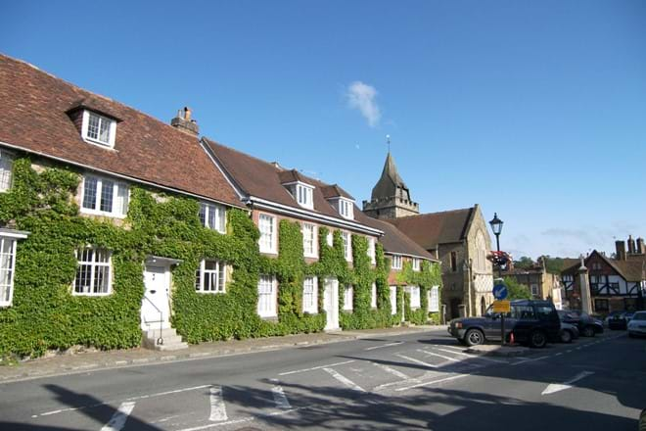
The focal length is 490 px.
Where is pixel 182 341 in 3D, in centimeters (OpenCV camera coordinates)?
(-564, 505, 1952)

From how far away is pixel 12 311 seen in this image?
14.1m

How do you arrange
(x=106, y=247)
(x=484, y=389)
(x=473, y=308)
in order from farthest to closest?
(x=473, y=308) > (x=106, y=247) > (x=484, y=389)

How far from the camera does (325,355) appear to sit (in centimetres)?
1694

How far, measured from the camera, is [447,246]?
2062 inches

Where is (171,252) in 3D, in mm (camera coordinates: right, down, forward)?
(-6029, 1463, 19375)

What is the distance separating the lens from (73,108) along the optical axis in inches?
711

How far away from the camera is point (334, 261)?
29.5 meters

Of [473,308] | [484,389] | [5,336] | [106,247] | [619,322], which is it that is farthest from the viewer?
[473,308]

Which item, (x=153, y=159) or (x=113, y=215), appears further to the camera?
(x=153, y=159)

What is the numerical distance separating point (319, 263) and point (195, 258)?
9272 millimetres

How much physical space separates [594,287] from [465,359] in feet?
200

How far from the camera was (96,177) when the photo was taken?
17.2 m

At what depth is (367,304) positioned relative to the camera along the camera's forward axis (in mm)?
32562

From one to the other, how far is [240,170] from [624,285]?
59.3m

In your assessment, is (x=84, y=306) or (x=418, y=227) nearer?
(x=84, y=306)

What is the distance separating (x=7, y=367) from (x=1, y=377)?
1.53m

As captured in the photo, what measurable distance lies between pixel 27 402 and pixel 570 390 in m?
11.0

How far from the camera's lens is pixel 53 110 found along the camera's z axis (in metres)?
18.0

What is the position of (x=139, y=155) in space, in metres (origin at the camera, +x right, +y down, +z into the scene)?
(-7.62, -2.50, 20.17)

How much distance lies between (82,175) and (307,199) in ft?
47.7

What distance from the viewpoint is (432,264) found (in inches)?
1736
